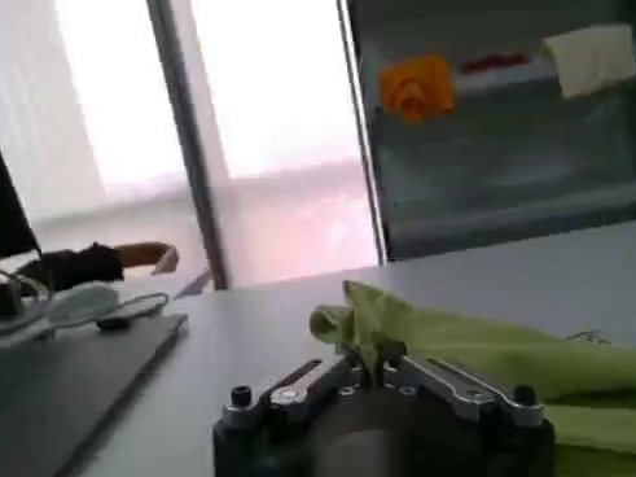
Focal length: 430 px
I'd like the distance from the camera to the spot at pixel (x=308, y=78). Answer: 165.8 cm.
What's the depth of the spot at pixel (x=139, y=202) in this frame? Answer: 185.4 cm.
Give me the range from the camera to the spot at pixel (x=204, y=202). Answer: 179.7 cm.
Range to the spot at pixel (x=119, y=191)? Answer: 185.2 cm.
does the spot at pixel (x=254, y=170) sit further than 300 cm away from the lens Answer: No.
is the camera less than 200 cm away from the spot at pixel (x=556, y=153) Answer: Yes.
